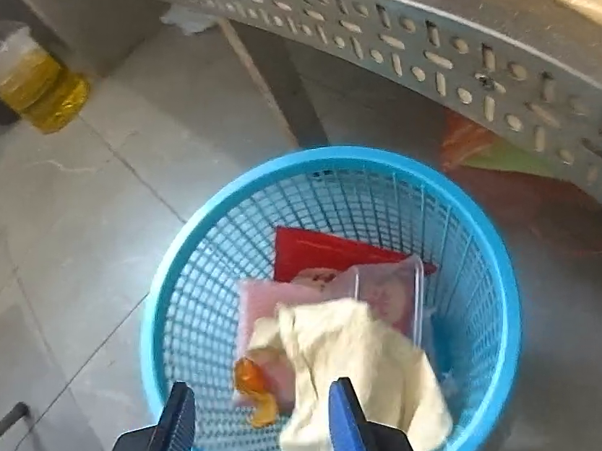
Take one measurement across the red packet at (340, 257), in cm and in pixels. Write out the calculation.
True size ≈ 10.6 cm
Edge pixels: (275, 253), (401, 261)
Size in pixels = √((401 - 275)² + (261 - 253)²) = 126 px
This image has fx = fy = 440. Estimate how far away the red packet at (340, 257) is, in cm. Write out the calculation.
Distance = focal length · true size / size in pixels = 440 · 10.6 / 126 = 37.0 cm
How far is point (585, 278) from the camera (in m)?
0.389
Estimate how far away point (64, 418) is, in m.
0.576
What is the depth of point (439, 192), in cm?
27.4
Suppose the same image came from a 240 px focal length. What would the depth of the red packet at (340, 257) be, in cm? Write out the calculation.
Distance = focal length · true size / size in pixels = 240 · 10.6 / 126 = 20.2 cm
